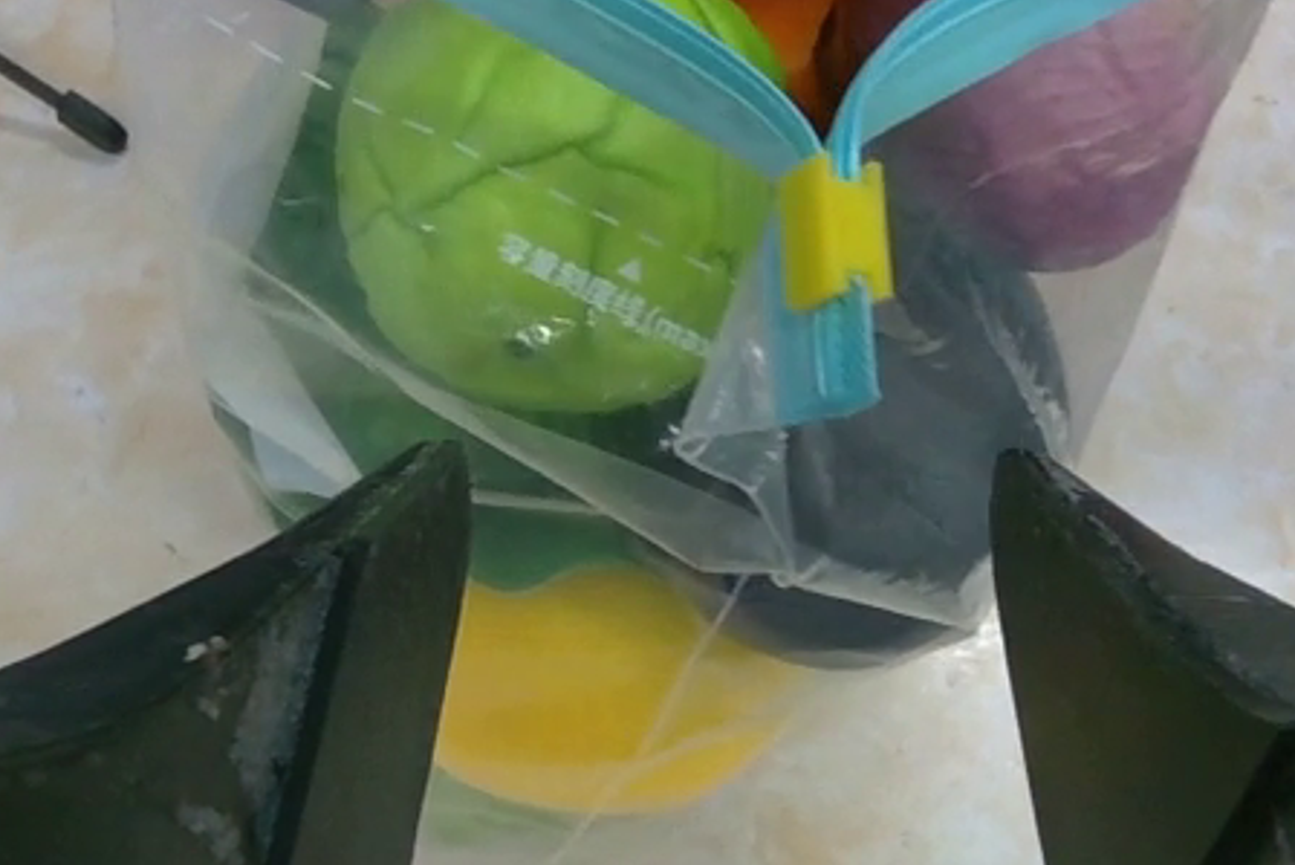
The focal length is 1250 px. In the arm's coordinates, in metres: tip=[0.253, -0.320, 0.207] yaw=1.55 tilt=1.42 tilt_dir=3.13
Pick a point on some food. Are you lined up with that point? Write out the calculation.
Food: at (1053, 154)
Going straight down, the gripper lands at: (719, 483)
Offset right in the picture ≈ 0.046 m
Offset up in the picture ≈ 0.050 m
Picture right, in the arm's axes = (cos(yaw), sin(yaw)) = (cos(1.55), sin(1.55)) = (0.021, 1.000)
Picture up, in the arm's axes = (-sin(yaw), cos(yaw)) = (-1.000, 0.021)
Move = offset right × picture right + offset up × picture up = 0.046 × (0.021, 1.000) + 0.050 × (-1.000, 0.021) = (-0.049, 0.047) m
Target = tip + move = (0.253, -0.320) + (-0.049, 0.047) = (0.204, -0.273) m
Distance to move = √((-0.049)² + 0.047²) = 0.068 m
Lined up (within 0.02 m)? 0.068 ≥ 0.02, so no
